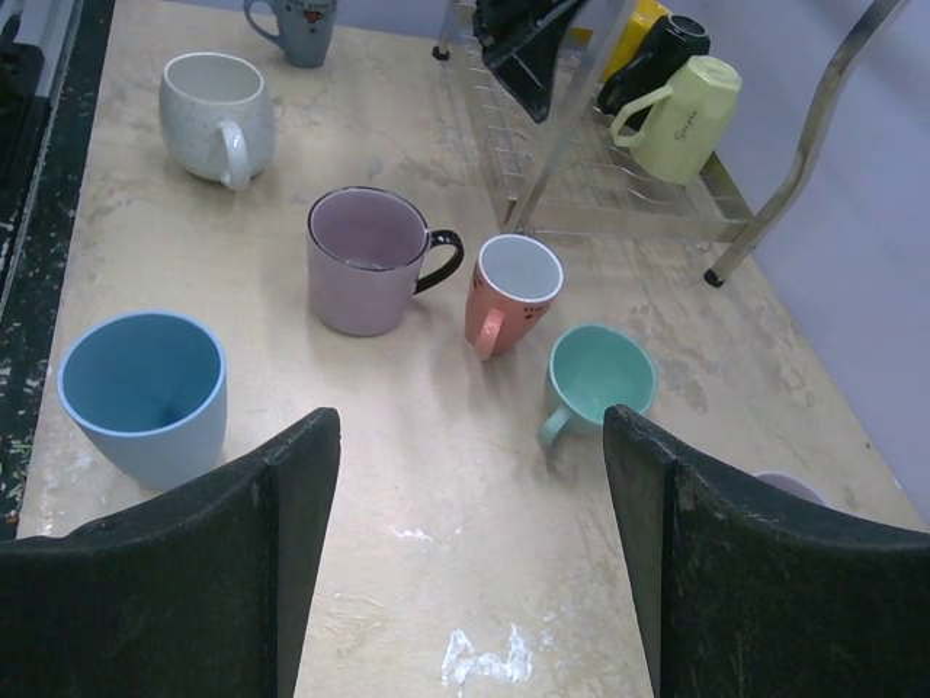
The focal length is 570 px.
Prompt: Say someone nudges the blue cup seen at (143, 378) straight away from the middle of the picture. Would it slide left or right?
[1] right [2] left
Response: 2

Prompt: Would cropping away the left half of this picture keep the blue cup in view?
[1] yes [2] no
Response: 2

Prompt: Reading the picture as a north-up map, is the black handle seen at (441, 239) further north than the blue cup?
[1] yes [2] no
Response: 1

